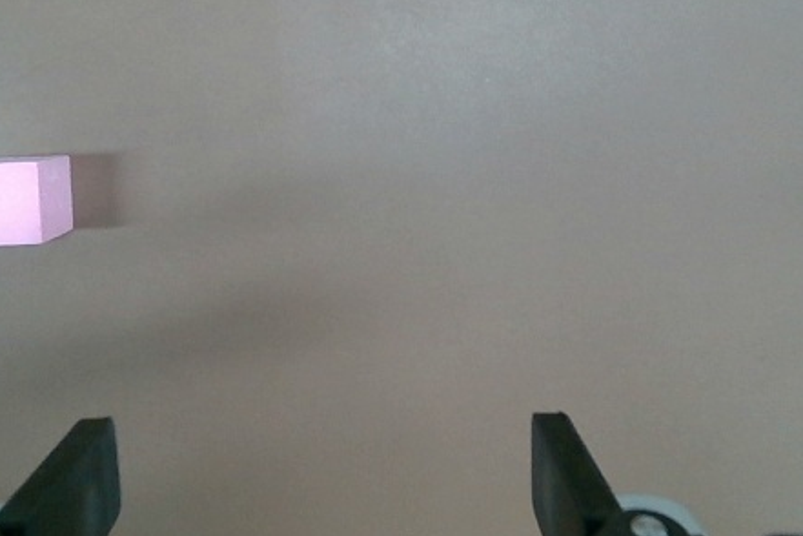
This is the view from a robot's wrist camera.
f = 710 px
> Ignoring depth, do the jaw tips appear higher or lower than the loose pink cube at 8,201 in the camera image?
Lower.
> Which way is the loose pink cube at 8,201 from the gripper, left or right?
Left.
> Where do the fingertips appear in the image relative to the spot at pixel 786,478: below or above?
Above.
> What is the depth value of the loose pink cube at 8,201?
489 mm.
